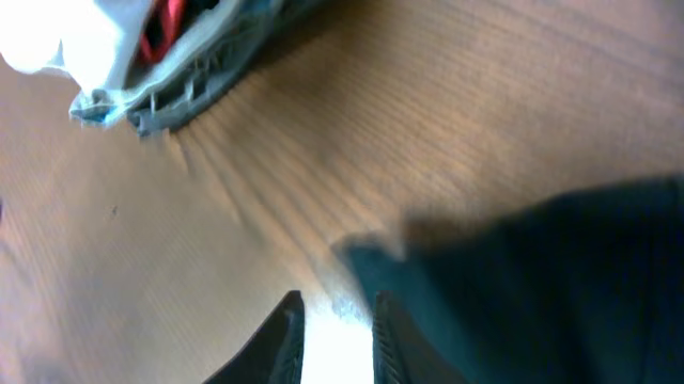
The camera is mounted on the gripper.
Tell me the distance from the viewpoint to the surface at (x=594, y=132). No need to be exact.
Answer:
0.17 meters
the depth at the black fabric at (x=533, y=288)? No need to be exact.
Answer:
0.16 meters
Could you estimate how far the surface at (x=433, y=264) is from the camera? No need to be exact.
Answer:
0.18 meters
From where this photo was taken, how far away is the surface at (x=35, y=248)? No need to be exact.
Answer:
0.33 meters
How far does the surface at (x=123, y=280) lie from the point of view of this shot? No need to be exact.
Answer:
0.27 meters
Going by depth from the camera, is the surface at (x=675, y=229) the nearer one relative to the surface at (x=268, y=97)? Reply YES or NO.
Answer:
YES
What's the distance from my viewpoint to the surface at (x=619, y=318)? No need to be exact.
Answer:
0.15 meters
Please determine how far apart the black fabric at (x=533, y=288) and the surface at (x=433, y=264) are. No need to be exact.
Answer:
0.05 meters
